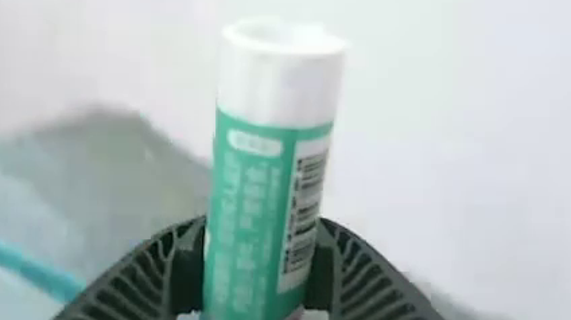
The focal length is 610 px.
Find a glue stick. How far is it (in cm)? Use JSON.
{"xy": [278, 86], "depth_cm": 9.6}
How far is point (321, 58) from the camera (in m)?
0.097
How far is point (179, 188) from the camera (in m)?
0.541
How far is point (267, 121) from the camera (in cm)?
9.8
